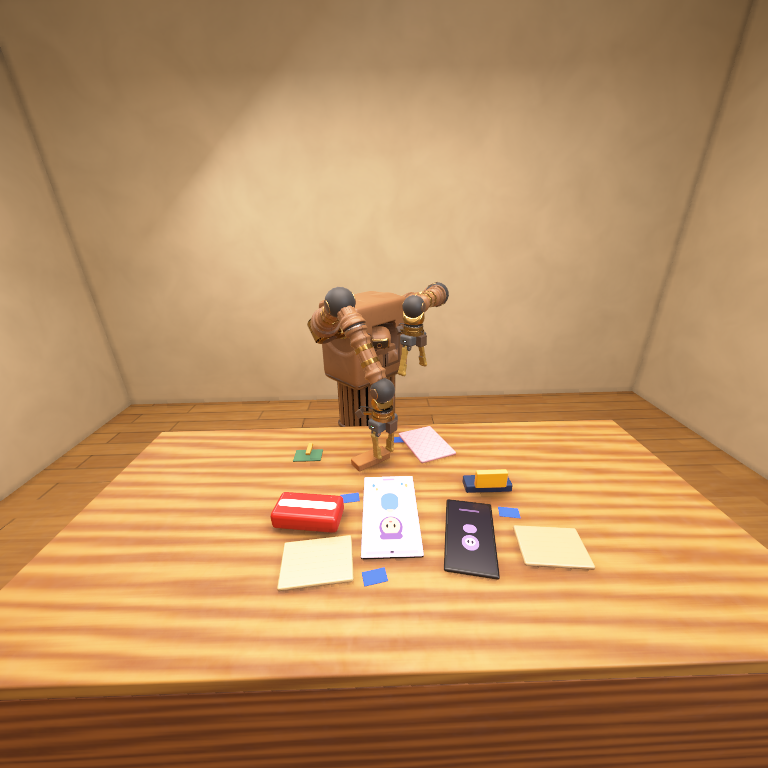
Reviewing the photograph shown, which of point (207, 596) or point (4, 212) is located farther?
point (4, 212)

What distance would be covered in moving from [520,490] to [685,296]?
2546 mm

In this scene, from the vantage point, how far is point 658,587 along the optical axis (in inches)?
28.30

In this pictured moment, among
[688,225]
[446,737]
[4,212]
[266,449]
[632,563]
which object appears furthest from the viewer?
[688,225]

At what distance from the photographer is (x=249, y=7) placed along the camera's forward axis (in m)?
1.994

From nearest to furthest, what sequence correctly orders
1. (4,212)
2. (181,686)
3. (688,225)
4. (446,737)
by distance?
(181,686)
(446,737)
(4,212)
(688,225)

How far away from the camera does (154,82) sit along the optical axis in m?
2.125

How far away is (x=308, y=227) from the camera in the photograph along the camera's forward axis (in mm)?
2480

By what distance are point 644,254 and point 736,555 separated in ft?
8.351

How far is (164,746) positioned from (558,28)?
345.1 cm

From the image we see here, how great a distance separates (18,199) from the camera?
212.3cm

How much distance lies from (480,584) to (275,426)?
7.175 feet

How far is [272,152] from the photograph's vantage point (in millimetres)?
2288

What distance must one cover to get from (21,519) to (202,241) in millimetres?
1963

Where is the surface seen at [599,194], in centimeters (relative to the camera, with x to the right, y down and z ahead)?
(150.3, -132.1, 243.1)

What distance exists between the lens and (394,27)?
80.43 inches

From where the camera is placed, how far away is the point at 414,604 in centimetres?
69.7

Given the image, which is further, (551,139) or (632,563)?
(551,139)

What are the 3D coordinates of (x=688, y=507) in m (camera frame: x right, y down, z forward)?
(0.799, 0.324, 0.915)

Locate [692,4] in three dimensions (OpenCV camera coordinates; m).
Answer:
(1.795, -2.208, 2.028)

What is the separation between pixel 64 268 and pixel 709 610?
11.704ft

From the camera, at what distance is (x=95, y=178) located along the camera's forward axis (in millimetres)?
2328
